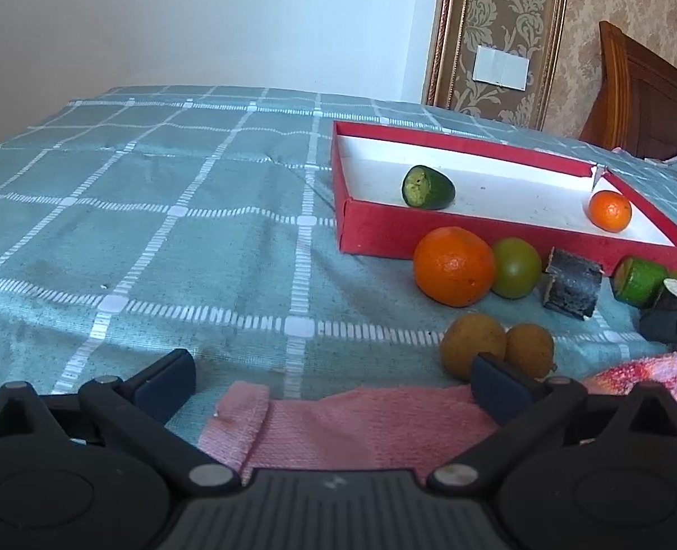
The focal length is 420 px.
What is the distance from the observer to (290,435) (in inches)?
4.75

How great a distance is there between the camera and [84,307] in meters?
0.170

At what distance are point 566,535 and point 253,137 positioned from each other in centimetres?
42.5

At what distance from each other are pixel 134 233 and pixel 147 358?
0.107 metres

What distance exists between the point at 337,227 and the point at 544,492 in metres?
0.205

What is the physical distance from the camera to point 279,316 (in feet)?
0.623

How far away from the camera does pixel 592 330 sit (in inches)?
8.16

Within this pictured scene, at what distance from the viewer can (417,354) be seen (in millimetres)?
180

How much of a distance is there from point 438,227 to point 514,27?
91.6cm

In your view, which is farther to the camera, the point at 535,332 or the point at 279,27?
the point at 279,27

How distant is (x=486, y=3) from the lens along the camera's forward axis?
77.9 centimetres

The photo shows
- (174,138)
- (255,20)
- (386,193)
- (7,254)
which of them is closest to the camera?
(7,254)

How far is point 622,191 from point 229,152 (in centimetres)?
41.0

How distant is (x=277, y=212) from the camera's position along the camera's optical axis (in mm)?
277

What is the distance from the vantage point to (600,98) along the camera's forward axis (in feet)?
3.326

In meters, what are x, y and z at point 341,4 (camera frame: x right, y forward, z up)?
(0.008, 0.780, 0.590)

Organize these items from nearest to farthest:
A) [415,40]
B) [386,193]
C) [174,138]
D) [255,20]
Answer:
[386,193]
[174,138]
[255,20]
[415,40]

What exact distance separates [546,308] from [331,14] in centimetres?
82.9

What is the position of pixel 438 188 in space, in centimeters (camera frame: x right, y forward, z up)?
(7.2, 28.8, 6.1)

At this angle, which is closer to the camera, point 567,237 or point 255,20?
point 567,237

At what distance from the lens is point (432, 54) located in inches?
32.08

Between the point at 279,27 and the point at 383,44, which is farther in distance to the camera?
the point at 383,44

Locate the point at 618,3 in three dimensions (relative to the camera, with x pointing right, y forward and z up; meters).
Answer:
(0.917, 0.906, 0.860)
